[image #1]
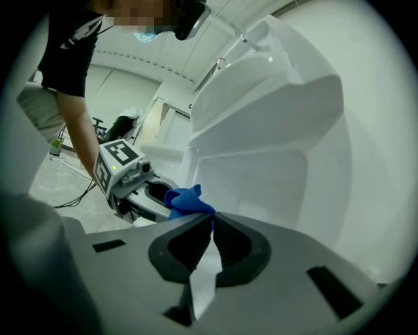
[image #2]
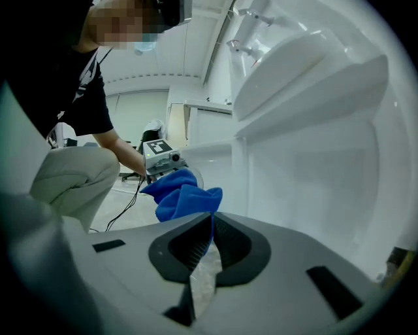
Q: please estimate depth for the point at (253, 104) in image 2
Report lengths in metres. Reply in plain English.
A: I'd estimate 0.147 m.
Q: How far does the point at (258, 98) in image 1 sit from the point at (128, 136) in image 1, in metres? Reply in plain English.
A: It comes to 2.077 m.
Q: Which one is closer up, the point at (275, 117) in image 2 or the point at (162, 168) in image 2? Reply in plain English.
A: The point at (275, 117) in image 2, it seems.
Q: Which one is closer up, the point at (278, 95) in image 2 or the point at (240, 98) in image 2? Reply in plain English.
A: I'd say the point at (278, 95) in image 2.
